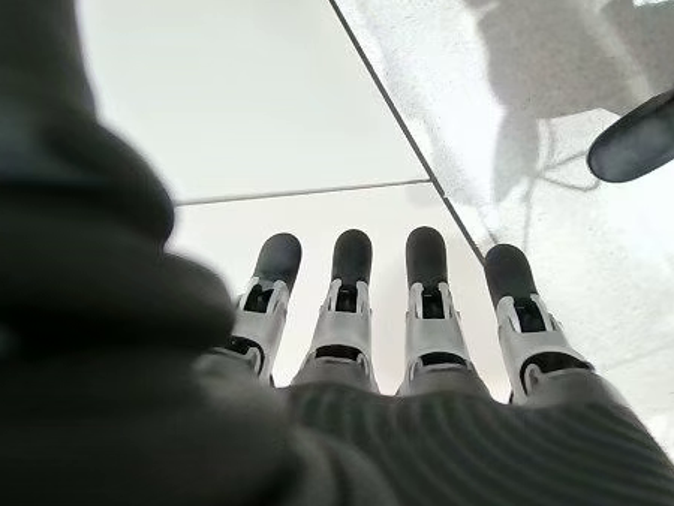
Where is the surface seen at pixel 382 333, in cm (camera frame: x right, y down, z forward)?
(3.1, 5.3, 29.5)

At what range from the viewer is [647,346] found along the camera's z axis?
1.533ft

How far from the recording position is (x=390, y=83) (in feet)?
1.89

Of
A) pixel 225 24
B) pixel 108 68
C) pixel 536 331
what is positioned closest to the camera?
pixel 536 331

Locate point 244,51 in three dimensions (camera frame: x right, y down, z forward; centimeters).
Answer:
(-6.8, -15.0, 33.3)

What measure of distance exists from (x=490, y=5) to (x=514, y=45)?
56mm

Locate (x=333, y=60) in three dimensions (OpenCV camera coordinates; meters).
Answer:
(-0.003, -0.191, 0.441)

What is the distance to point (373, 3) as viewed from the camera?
1.897 feet

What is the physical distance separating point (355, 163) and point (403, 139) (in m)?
0.13

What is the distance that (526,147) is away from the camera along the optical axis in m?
0.50

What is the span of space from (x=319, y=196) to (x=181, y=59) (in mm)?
121

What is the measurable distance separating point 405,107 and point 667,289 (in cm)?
36.4

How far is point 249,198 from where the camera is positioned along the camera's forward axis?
0.864 ft

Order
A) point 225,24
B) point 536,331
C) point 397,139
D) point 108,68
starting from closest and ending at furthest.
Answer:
point 536,331 < point 108,68 < point 225,24 < point 397,139

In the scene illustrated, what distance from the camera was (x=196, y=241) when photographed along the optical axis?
21.9cm

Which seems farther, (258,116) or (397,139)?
(397,139)

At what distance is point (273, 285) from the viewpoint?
0.397ft

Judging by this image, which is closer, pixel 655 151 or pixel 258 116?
pixel 258 116

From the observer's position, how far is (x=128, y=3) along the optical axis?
265mm

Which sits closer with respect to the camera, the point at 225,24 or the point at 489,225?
the point at 225,24

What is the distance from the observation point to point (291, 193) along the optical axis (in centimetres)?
29.3

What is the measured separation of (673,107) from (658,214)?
108 millimetres

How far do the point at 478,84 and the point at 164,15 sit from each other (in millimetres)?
370
